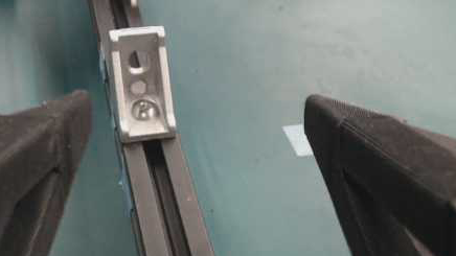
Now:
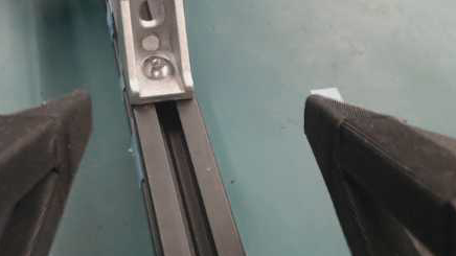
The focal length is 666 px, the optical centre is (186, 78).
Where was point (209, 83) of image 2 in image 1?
[191, 124]
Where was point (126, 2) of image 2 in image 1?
[116, 53]
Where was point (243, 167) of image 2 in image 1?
[221, 197]
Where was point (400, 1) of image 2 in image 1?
[365, 44]
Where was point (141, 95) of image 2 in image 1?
[130, 134]
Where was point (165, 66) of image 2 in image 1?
[151, 108]
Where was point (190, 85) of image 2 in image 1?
[173, 125]
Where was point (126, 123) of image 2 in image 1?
[116, 159]
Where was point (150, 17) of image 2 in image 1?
[138, 65]
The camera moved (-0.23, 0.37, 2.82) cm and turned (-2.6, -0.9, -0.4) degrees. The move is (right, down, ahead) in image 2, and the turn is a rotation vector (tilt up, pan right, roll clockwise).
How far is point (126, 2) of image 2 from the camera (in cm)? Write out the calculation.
Match in image 1: (116, 53)
Lens distortion: small
Corrected for the turn = (116, 53) rotated by (2.6, 0.9, 0.4) degrees = (127, 22)
Shift in y = 22 - 2 = 20 px
Pixels from centre = 22 - 78 = -56 px
Depth = (focal length * move down - pixels from centre * move ahead) / shift = (666 * 0.37 - (-56) * 2.82) / 20 = (246.42 - (-157.92)) / 20 = 404.34 / 20 = 20.2 cm
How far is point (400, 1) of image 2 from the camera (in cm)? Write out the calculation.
Match in image 1: (365, 44)
Lens distortion: small
Corrected for the turn = (365, 44) rotated by (2.6, 0.9, 0.4) degrees = (377, 15)
Shift in x = 377 - 400 = -23 px
Pixels from centre = 377 - 186 = 191 px
Depth = (focal length * move right - pixels from centre * move ahead) / shift = (666 * (-0.23) - 191 * 2.82) / (-23) = (-153.18 - 538.62) / (-23) = -691.8 / (-23) = 30.1 cm
